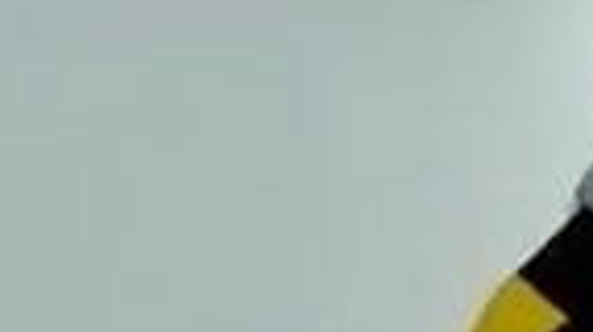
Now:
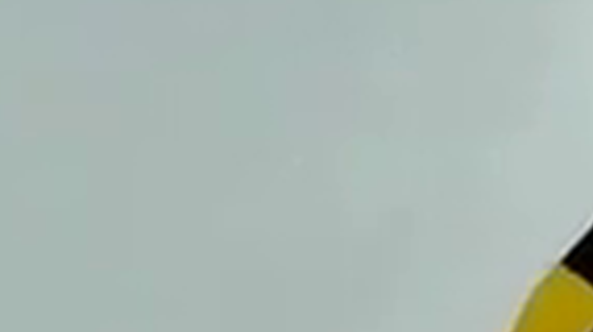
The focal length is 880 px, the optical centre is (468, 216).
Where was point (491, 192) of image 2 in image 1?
[474, 207]
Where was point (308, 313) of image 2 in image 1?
[311, 288]
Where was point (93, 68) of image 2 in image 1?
[114, 55]
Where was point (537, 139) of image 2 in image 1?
[516, 166]
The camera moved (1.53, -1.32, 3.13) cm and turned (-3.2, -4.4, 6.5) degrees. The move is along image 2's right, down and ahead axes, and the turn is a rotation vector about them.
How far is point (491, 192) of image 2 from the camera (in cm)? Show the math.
In image 1: (474, 207)
Lens distortion: small
Without the rotation = (474, 207) rotated by (3.2, 4.4, -6.5) degrees = (538, 153)
Disparity in x = 538 - 491 = 47 px
Pixels from centre = 538 - 468 = 70 px
Depth = (focal length * move right - pixels from centre * move ahead) / disparity = (880 * 1.53 - 70 * 3.13) / 47 = (1346.4 - 219.1) / 47 = 1127.3 / 47 = 24.0 cm
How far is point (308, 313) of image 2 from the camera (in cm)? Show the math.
In image 1: (311, 288)
Lens distortion: small
Without the rotation = (311, 288) rotated by (3.2, 4.4, -6.5) degrees = (386, 252)
Disparity in x = 386 - 308 = 78 px
Pixels from centre = 386 - 468 = -82 px
Depth = (focal length * move right - pixels from centre * move ahead) / disparity = (880 * 1.53 - (-82) * 3.13) / 78 = (1346.4 - (-256.66)) / 78 = 1603.06 / 78 = 20.6 cm
